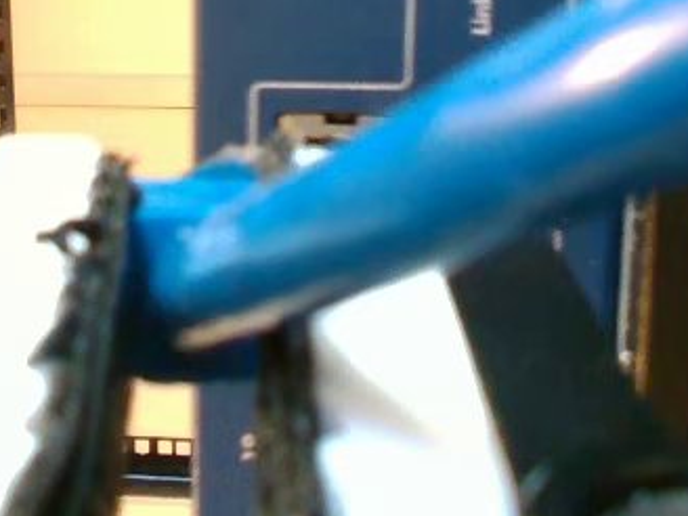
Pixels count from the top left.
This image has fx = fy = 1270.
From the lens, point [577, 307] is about 0.089 metres away.
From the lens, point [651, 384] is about 0.126 metres away.
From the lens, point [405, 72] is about 0.129 metres away.
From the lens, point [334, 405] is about 0.077 metres away.
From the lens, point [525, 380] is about 0.080 metres away.
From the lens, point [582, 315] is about 0.088 metres away.
